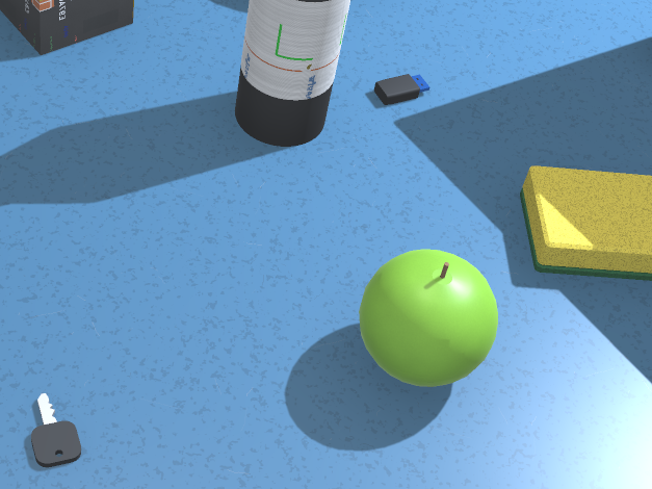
Q1. Which is nearest the camera out of the point at <119, 13> and the key near <54, 438>?
A1. The key near <54, 438>.

Q2. Which is nearest the camera out of the point at <580, 103> and the sponge near <615, 225>?
A2. The sponge near <615, 225>.

Q3. Which is nearest the camera out of the plug near <400, 88> and the point at <435, 339>?
A3. The point at <435, 339>.

Q4. How far does the camera sit from the point at <283, 110>?
A4. 765 mm.

Q5. How far from the camera would you say the point at <277, 236> is?
A5. 735 mm.

Q6. Tell me how far it is between the sponge near <615, 225> and the plug near <400, 88>.
A6. 175 mm.

Q7. distance from camera to the point at <329, 33>?
A7. 728 mm.

